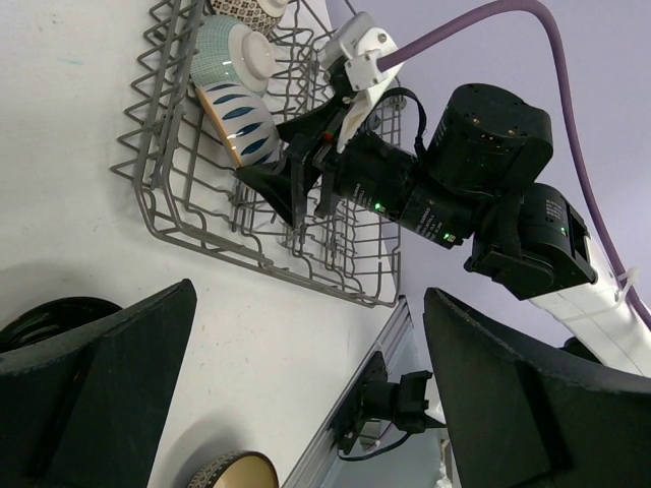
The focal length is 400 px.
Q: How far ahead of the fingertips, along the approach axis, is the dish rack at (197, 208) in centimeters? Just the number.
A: 21.9
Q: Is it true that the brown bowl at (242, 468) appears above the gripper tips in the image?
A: no
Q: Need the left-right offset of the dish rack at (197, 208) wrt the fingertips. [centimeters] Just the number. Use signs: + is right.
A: -13.2
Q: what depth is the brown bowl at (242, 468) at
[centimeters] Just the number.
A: 40.3
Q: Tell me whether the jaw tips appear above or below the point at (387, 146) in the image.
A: below
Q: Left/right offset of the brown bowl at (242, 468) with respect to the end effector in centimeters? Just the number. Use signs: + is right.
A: -7.7
